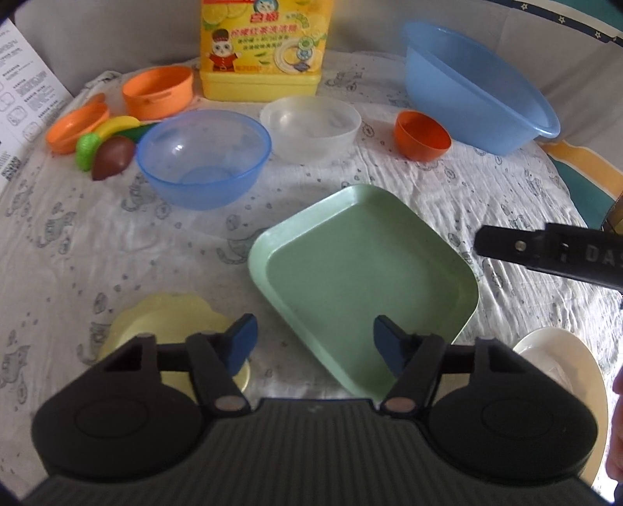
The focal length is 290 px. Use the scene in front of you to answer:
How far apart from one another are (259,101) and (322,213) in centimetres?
18.6

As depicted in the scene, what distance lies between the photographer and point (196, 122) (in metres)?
0.217

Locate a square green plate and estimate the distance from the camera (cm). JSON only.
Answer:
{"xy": [366, 280], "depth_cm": 20.0}

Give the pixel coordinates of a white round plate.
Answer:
(565, 358)

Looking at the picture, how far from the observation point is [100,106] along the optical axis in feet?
0.849

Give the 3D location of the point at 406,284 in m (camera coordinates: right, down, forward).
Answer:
(0.068, 0.025, 0.203)

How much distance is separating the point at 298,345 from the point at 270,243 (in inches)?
2.89

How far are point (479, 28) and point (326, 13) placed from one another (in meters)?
0.323

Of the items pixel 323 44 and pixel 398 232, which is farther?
pixel 323 44

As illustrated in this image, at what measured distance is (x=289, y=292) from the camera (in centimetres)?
18.7

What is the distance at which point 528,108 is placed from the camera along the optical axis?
0.329 metres

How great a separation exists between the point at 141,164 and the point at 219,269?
94mm

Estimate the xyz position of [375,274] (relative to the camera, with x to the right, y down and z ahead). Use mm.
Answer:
(44, 18, 204)

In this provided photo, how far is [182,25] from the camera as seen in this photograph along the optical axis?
0.317 meters

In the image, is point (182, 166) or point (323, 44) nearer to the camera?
point (182, 166)

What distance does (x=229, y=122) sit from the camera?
224mm

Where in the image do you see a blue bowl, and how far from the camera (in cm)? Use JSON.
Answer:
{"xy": [203, 156], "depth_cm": 23.1}

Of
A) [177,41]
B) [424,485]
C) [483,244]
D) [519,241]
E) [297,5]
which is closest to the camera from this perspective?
[424,485]

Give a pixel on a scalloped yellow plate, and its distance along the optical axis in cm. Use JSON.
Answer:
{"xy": [168, 323], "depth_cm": 15.8}

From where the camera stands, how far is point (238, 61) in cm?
26.3

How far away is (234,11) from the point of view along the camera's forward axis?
0.697 ft
